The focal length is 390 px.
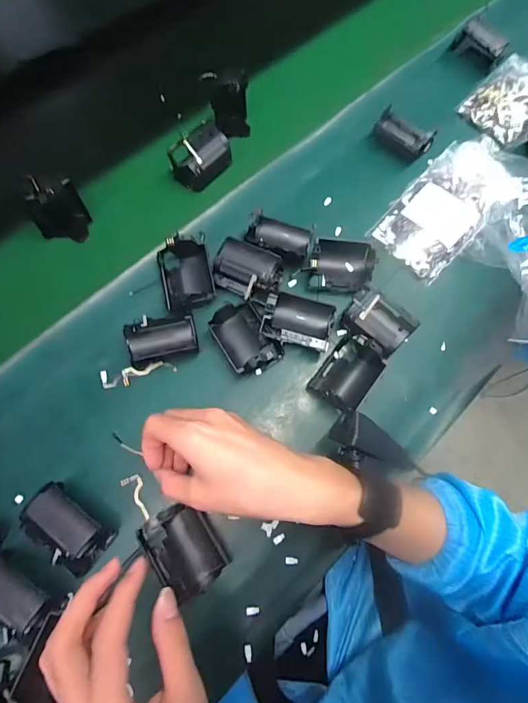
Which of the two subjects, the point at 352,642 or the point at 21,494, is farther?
the point at 352,642

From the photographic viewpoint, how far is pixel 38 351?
386mm

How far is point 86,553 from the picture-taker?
1.076ft

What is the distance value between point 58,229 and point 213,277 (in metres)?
0.185

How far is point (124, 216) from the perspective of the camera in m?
0.548

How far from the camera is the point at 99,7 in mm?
798

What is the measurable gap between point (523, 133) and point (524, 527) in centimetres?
49.0

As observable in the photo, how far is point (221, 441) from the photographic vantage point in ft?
0.959

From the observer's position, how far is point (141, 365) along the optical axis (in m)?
0.403

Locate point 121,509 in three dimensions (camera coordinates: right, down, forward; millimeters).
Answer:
(-131, 146, 363)

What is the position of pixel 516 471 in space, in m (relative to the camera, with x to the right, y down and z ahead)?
(0.697, 0.330, 1.067)

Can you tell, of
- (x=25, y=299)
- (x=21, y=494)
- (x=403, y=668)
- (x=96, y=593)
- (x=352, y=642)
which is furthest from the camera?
(x=25, y=299)

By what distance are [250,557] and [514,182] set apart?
0.509 m

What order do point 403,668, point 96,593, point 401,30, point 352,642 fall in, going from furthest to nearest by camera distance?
point 401,30 > point 352,642 > point 403,668 > point 96,593

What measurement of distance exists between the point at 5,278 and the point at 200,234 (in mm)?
225

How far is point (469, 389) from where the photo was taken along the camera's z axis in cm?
40.5

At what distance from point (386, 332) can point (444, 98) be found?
1.216 ft

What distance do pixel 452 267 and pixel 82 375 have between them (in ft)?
1.372

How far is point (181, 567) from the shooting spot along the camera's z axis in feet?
1.132

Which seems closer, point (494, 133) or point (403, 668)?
point (403, 668)

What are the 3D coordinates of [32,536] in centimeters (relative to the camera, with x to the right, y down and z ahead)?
(-19.7, 15.8, 33.6)

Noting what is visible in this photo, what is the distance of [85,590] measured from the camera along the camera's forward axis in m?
0.255

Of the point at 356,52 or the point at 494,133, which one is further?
the point at 356,52
